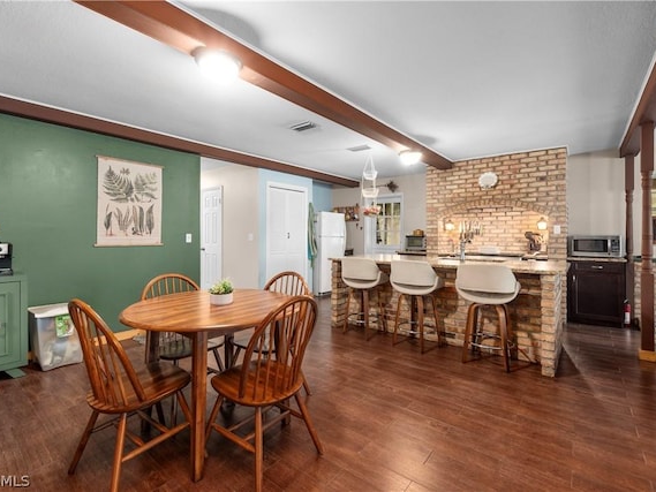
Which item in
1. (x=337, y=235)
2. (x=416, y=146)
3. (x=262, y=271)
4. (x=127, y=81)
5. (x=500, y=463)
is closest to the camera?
(x=500, y=463)

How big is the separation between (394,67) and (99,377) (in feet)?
8.80

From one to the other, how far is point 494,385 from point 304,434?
163cm

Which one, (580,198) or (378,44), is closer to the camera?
(378,44)

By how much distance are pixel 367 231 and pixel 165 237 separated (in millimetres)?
4383

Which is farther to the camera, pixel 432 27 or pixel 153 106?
pixel 153 106

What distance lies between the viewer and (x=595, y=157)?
17.2 feet

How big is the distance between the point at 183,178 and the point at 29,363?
258cm

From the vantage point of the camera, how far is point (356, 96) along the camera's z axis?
3116mm

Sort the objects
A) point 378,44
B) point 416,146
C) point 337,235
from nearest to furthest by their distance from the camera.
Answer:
point 378,44 → point 416,146 → point 337,235

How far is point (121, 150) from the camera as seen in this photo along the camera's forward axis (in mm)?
3942

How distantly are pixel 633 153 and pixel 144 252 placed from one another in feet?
21.1

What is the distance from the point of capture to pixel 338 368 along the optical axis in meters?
3.14

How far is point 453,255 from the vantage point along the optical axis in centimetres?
582

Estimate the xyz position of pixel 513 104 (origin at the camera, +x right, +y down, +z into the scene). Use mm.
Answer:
(1748, -1338, 3379)

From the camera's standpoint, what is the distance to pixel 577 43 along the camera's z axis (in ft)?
7.69

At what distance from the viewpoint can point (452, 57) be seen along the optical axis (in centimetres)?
249

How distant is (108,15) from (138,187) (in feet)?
8.72

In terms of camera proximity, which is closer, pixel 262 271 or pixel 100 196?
pixel 100 196

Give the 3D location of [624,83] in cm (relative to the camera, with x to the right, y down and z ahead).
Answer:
(241, -132, 294)

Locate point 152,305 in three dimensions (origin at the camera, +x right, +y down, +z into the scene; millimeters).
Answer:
(-1087, 372, 2144)

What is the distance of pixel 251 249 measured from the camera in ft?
19.1

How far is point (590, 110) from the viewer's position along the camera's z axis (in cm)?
356
